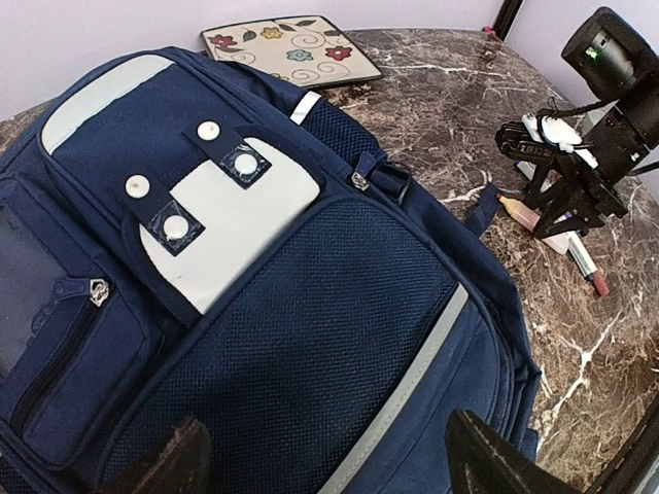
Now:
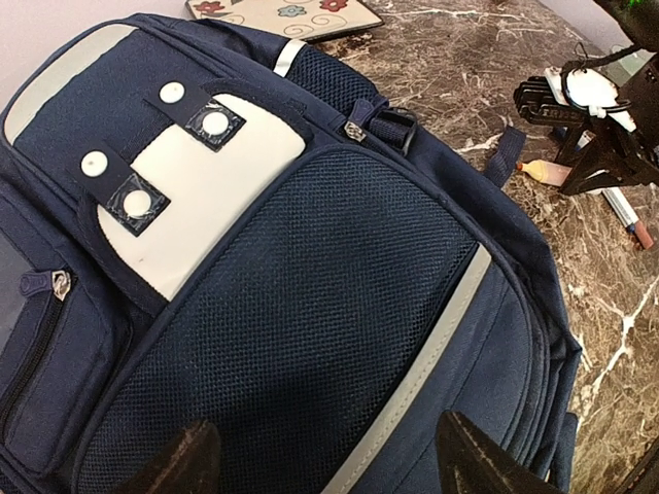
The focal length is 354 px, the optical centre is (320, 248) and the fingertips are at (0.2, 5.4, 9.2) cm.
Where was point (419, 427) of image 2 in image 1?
[407, 429]
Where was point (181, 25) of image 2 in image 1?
[211, 64]
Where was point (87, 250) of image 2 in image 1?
[125, 263]
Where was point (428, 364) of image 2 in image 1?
[415, 378]
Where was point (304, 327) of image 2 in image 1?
[316, 343]
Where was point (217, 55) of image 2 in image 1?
[245, 99]
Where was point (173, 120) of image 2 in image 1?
[208, 156]
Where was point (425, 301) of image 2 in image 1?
[414, 327]
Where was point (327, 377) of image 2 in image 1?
[334, 385]
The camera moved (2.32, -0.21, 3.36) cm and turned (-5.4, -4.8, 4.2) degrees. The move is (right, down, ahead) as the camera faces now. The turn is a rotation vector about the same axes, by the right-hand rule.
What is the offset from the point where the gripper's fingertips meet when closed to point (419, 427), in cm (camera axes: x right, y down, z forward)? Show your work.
Same point in image 1: (407, 429)
Lens distortion: too large to triangulate
Estimated depth ≈ 13.5 cm
Right of the camera ≈ 4.3 cm
Down from the camera ≈ 7.7 cm
From the fingertips = (right, down, depth) − fingertips = (4.3, 7.7, 13.5) − (0.2, 5.4, 9.2) = (4.1, 2.3, 4.3) cm
Would closing now pinch that exact spot? no
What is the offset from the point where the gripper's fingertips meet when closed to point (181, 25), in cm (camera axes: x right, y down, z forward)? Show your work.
Same point in image 1: (211, 64)
Lens distortion: too large to triangulate
Estimated depth ≈ 20.7 cm
Right of the camera ≈ -10.0 cm
Down from the camera ≈ -16.1 cm
From the fingertips = (right, down, depth) − fingertips = (-10.0, -16.1, 20.7) − (0.2, 5.4, 9.2) = (-10.2, -21.5, 11.5) cm
Would closing now pinch that exact spot? no
